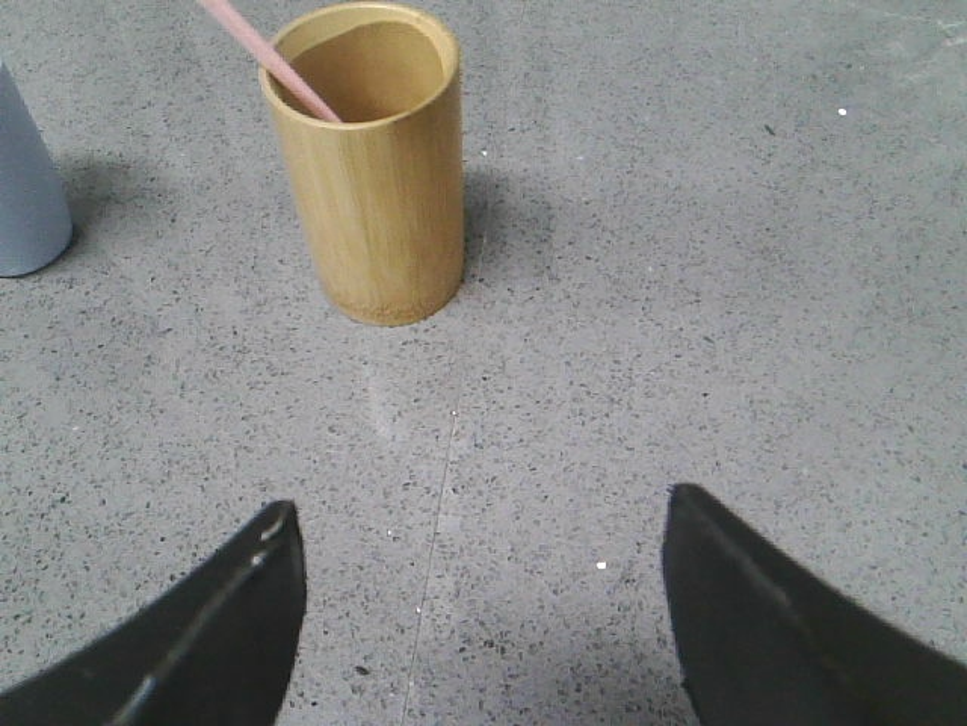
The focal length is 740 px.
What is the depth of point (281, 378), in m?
0.365
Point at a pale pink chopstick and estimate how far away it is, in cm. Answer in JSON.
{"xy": [247, 37], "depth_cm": 28.1}
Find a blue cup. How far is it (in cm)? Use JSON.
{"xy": [35, 218], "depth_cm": 37.7}
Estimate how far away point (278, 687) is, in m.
0.099
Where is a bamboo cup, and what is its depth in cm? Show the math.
Pixel: (378, 177)
Opposite edges: (287, 166), (461, 160)
Apparent size = √((461 − 287)² + (166 − 160)²) = 174 px
True size ≈ 7.4 cm
Depth = focal length × true size / apparent size = 740 × 7.4 / 174 = 31.5 cm
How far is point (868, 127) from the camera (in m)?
0.473
